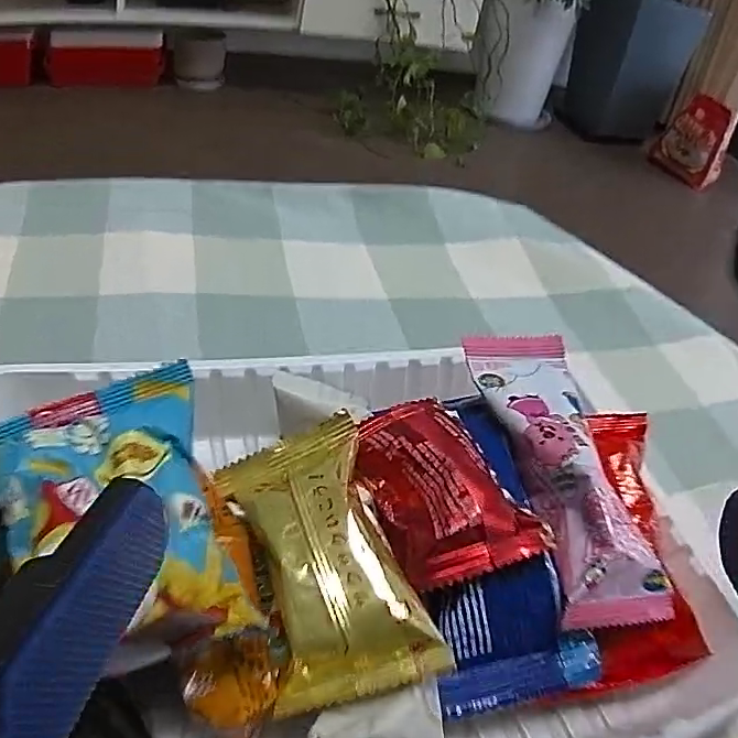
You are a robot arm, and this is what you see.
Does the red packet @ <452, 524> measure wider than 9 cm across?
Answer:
Nope
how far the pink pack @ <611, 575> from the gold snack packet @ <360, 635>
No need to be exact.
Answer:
8 cm
